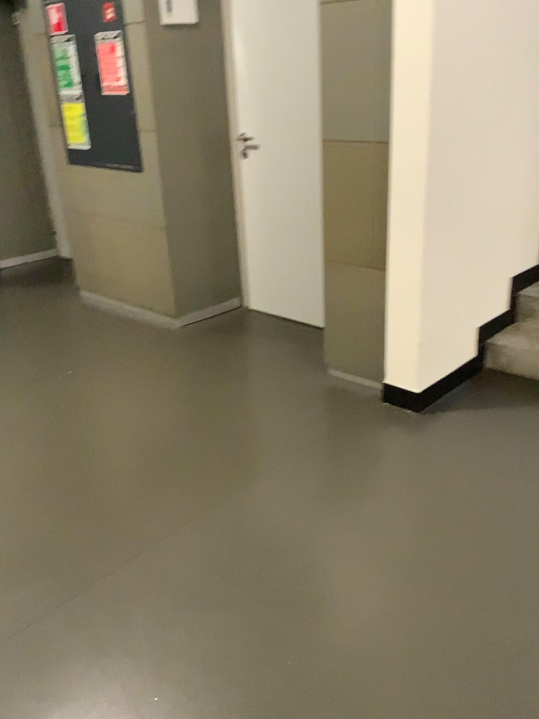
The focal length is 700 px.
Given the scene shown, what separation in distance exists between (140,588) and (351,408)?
1.30 meters

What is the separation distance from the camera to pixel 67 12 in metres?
3.90

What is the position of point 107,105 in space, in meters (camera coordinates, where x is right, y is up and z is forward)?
(-0.92, 1.44, 3.95)

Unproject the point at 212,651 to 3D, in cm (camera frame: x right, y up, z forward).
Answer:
(-15, -76, 181)

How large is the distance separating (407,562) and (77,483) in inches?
47.8

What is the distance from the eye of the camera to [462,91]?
2.51 metres

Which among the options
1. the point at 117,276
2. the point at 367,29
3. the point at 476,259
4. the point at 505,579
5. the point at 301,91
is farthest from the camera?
the point at 117,276

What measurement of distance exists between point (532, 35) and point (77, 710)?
9.27 ft

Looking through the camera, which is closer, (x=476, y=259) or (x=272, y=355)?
(x=476, y=259)

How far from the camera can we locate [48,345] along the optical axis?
3838mm

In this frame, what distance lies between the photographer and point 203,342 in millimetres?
3806

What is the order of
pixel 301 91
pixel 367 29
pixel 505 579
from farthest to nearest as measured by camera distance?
pixel 301 91 > pixel 367 29 > pixel 505 579

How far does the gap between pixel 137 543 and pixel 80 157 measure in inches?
113

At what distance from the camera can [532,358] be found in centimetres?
312

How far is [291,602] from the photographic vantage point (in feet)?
6.43

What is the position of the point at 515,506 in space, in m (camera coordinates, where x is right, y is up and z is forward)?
(0.81, -0.49, 2.31)

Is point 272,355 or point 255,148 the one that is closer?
point 272,355

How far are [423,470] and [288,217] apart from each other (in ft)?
6.15

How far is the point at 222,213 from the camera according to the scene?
3.99m

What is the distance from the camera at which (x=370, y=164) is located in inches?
111

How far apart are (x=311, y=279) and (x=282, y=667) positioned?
2470mm

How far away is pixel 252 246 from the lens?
13.7 feet

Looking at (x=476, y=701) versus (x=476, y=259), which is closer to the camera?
(x=476, y=701)
